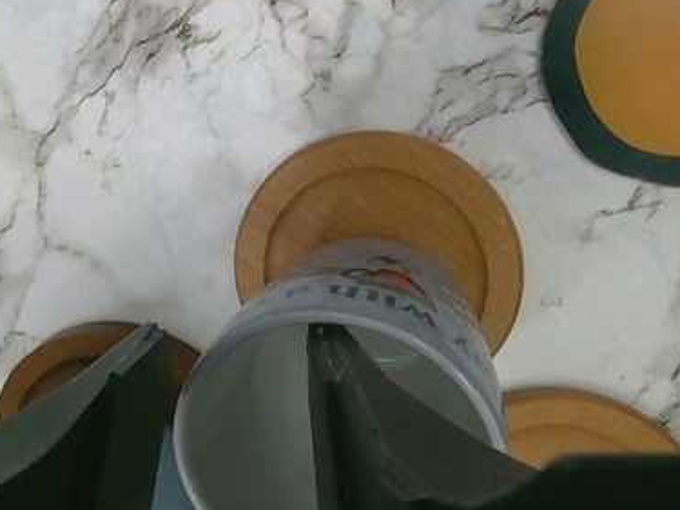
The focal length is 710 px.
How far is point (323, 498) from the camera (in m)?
0.122
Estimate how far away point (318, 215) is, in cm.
22.4
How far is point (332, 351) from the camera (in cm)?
12.3
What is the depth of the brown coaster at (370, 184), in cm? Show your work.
True span ≈ 8.5 cm
Edges: (251, 202), (521, 257)
Span in the image = sqrt((521 - 251)^2 + (257 - 202)^2) = 276 px
Depth = focal length * true span / span in the image = 710 * 8.5 / 276 = 21.9 cm
